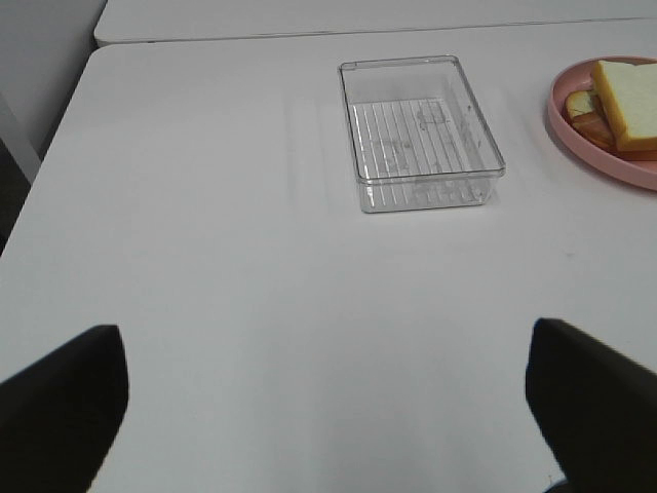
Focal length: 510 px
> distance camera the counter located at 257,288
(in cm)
42.6 centimetres
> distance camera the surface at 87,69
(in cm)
65.2 centimetres
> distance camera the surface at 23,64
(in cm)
56.0 centimetres
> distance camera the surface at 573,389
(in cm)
10.3 centimetres
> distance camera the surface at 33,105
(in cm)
57.4 centimetres
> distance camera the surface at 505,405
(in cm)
35.4 centimetres
